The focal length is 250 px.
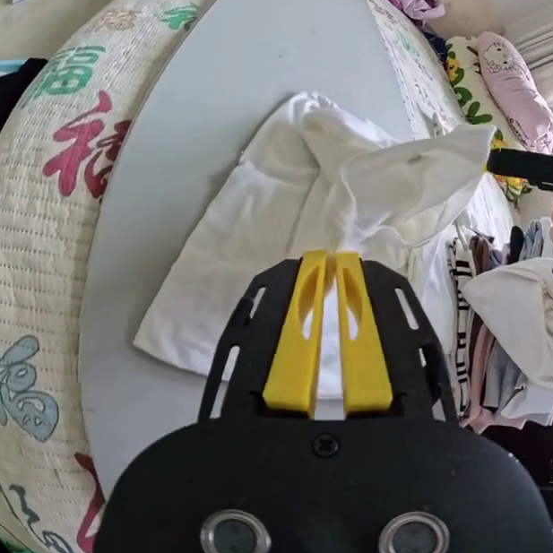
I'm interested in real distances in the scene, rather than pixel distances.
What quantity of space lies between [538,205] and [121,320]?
205.6cm

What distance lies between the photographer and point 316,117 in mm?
265

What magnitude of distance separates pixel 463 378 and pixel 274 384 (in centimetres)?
51.3

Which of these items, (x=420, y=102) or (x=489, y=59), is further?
(x=489, y=59)

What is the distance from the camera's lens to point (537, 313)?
0.912ft

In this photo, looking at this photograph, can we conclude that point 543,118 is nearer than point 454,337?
No

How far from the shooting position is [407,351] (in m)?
0.069

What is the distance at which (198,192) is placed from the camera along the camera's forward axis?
0.216 metres

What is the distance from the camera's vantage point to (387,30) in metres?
0.613

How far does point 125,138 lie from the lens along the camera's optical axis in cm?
19.8

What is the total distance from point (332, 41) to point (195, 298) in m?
0.569

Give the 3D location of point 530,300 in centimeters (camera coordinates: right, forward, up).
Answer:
(43.3, 28.8, -5.9)

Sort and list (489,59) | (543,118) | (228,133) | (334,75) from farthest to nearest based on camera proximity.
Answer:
(489,59) → (543,118) → (334,75) → (228,133)

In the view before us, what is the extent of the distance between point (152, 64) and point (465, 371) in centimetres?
71.3

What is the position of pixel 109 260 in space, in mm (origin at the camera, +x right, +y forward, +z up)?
(-130, 176, 9)

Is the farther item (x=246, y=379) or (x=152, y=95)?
(x=152, y=95)

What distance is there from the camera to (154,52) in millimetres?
219

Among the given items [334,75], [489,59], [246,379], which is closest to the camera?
[246,379]

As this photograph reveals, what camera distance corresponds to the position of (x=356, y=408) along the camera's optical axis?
0.200 feet

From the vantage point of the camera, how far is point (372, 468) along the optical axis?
0.139ft

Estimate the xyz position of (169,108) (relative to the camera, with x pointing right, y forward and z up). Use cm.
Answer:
(-11.7, 21.1, 16.1)

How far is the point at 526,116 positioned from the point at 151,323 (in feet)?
4.972
